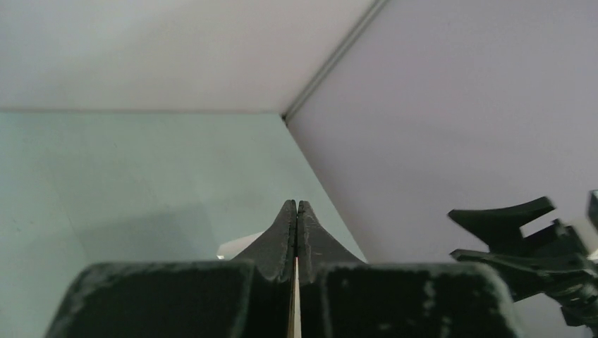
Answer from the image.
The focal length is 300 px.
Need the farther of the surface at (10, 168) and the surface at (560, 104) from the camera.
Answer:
the surface at (560, 104)
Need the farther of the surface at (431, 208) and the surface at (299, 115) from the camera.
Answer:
the surface at (299, 115)
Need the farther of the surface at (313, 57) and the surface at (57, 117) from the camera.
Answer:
the surface at (313, 57)
